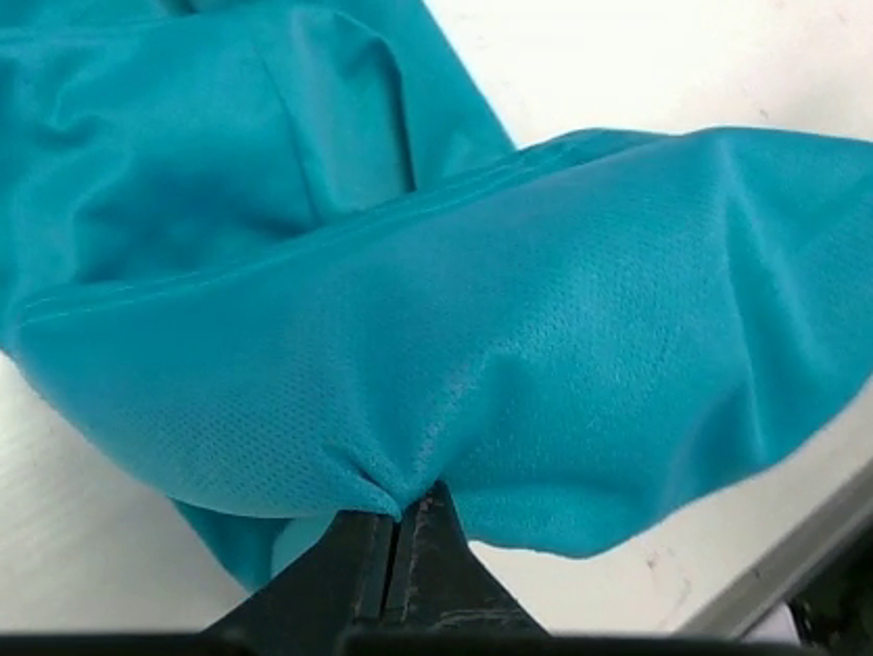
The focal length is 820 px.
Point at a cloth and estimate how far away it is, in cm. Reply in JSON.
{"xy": [473, 314], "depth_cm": 14.3}
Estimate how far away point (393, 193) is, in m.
0.300
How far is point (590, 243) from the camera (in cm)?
15.3
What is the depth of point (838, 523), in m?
0.459
